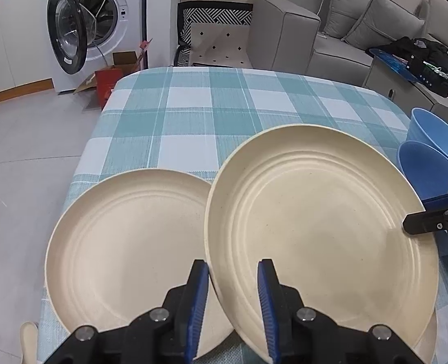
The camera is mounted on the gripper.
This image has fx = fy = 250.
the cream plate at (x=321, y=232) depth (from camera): 6.8 in
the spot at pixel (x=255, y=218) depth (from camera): 6.6 in
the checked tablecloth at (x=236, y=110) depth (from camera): 16.0 in
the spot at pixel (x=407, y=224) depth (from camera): 6.8 in
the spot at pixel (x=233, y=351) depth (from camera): 6.8 in
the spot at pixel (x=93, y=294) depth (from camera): 7.4 in
